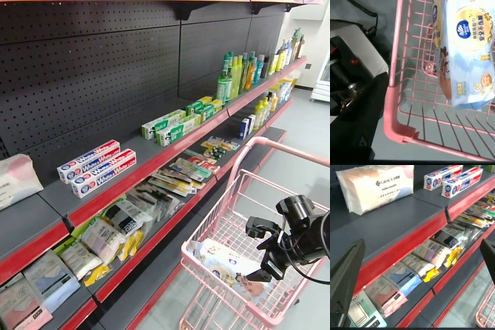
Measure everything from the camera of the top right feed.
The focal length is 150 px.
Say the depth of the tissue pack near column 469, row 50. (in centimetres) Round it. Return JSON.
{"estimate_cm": 22}
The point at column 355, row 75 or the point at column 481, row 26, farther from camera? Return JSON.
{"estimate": "point at column 355, row 75"}
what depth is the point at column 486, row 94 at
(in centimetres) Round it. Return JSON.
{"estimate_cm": 22}
